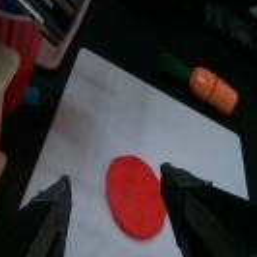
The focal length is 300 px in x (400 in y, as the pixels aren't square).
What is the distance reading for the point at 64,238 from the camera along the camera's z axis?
0.131m

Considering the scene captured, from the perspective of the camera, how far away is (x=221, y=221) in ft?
0.299

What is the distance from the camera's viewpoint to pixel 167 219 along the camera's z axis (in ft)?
1.065

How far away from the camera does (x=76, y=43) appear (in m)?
0.439

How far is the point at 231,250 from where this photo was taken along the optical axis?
85 millimetres

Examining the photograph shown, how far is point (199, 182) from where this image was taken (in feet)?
0.400

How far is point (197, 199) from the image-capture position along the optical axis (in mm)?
106

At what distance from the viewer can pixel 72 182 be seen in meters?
0.306

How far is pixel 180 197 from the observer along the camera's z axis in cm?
12.1

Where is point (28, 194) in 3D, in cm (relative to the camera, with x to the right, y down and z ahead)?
(-9.5, 4.7, 28.1)
